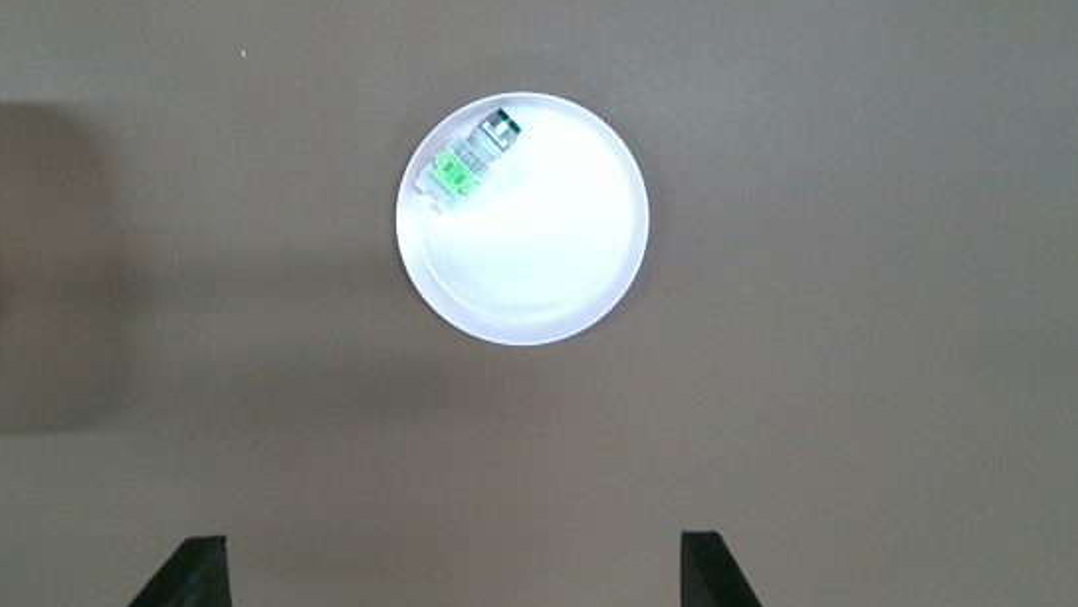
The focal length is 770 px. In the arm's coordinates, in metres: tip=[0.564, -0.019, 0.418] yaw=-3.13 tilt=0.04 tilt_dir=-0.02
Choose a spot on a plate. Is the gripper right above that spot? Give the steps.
Plate: at (538, 254)
Where the gripper would land: (511, 284)
Gap right in the image: about 0.020 m
Gap up in the image: about 0.023 m
Image right, in the arm's axes = (cos(yaw), sin(yaw)) = (cos(-3.13), sin(-3.13)) = (-1.000, -0.012)
Image up, in the arm's axes = (-sin(yaw), cos(yaw)) = (0.012, -1.000)
Move = gap right * image right + gap up * image up = 0.020 * (-1.000, -0.012) + 0.023 * (0.012, -1.000) = (-0.020, -0.023) m
Target = tip + move = (0.564, -0.019) + (-0.020, -0.023) = (0.544, -0.042) m
Distance to move = sqrt((-0.020)^2 + (-0.023)^2) = 0.030 m
Lined up (within 0.02 m)? 0.030 >= 0.02, so no
